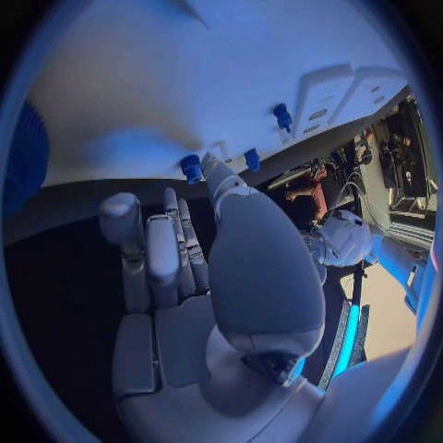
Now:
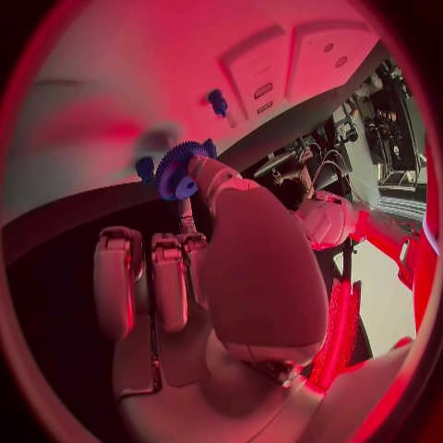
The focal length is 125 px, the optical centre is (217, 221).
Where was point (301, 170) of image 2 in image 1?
[314, 188]
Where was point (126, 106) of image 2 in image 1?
[206, 87]
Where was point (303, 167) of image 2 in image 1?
[316, 185]
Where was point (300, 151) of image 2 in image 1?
[316, 169]
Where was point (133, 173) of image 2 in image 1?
[178, 169]
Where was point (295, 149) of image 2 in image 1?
[310, 166]
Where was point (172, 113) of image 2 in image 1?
[241, 114]
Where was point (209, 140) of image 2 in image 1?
[253, 150]
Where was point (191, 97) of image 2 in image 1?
[264, 104]
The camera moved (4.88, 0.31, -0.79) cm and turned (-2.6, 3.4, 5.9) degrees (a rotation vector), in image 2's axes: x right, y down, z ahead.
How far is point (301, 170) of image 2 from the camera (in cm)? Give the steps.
In image 1: (314, 188)
Lens distortion: too large to triangulate
Depth ~ 132.5 cm
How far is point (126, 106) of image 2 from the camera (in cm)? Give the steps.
In image 1: (206, 87)
Lens distortion: too large to triangulate
Depth ~ 6.0 cm
